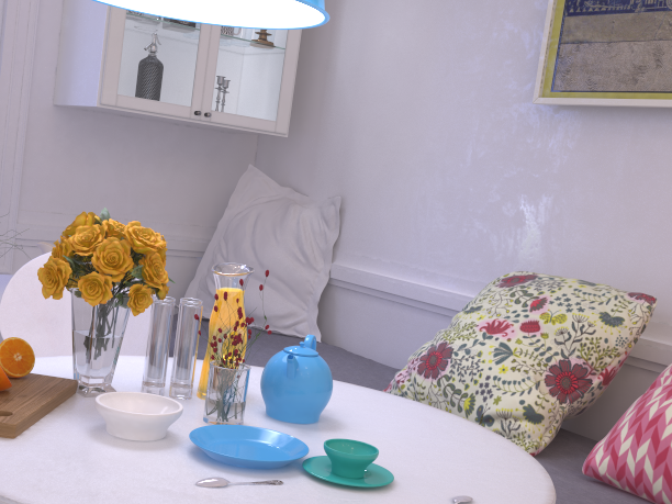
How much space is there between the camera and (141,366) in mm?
2122

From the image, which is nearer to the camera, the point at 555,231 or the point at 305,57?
the point at 555,231

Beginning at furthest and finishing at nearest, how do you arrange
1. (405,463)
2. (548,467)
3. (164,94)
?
(164,94), (548,467), (405,463)

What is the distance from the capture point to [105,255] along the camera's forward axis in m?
1.73

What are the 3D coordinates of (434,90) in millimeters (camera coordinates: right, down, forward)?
(337, -557, 3411)

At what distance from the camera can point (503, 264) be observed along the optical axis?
3.12 m

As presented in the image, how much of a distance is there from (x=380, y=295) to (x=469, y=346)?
3.18ft

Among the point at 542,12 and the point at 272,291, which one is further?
the point at 272,291

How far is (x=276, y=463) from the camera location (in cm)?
149

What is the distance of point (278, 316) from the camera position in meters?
3.72

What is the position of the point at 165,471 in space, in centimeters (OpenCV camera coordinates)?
(-25, 33, 142)

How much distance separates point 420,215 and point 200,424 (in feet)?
6.04

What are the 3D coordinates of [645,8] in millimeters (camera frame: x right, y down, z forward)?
(833, -658, 2714)

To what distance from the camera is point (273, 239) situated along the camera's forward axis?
3.82 metres

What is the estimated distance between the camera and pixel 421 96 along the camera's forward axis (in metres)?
3.46

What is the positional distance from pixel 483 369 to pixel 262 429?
3.28 ft

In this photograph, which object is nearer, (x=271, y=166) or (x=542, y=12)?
(x=542, y=12)

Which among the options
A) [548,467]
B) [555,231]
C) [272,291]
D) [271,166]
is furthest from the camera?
[271,166]

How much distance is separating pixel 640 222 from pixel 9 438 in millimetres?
1893

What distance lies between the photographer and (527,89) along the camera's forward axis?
3.09m

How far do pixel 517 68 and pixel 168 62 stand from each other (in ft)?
4.01

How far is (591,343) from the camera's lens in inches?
98.5

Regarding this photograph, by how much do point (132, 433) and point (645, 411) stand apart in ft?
3.94
